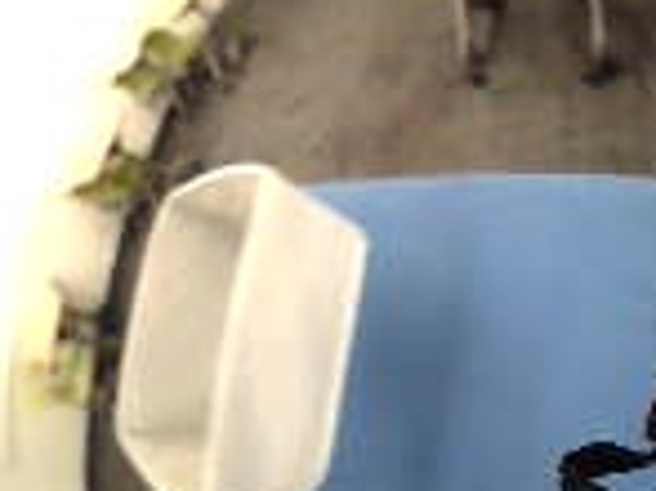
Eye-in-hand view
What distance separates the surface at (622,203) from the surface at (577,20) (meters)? 1.271 m
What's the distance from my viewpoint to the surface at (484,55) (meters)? 1.197 m
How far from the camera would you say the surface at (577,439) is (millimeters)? 246 mm
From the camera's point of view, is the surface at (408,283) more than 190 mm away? Yes
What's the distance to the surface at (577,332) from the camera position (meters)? 0.280 m
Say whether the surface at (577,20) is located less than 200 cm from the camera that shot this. Yes
